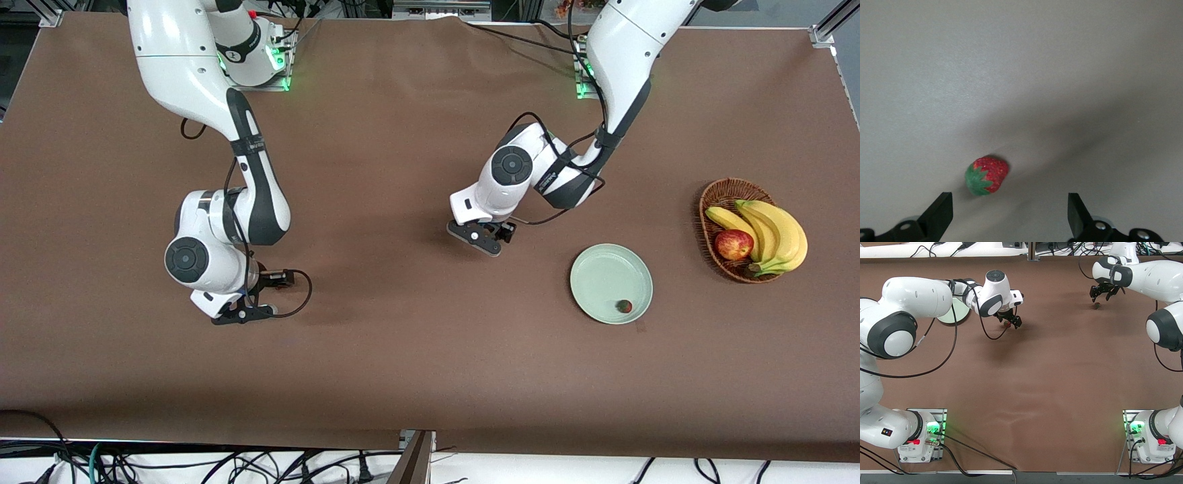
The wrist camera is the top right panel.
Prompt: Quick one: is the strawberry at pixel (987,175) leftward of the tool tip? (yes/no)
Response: yes

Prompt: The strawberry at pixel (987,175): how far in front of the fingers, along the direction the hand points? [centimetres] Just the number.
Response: 0.7

